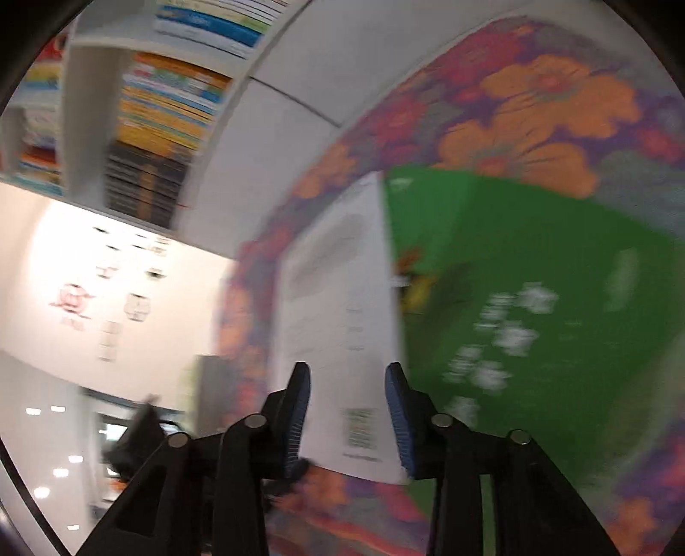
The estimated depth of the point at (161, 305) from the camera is 141.6 cm.
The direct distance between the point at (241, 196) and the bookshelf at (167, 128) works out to 22.5 cm.
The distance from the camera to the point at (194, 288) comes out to 159.5 cm.
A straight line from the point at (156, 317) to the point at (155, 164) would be 134.7 cm long.
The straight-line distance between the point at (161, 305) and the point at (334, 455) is 172.2 cm.
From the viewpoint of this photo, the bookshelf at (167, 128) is 33.3 cm away.
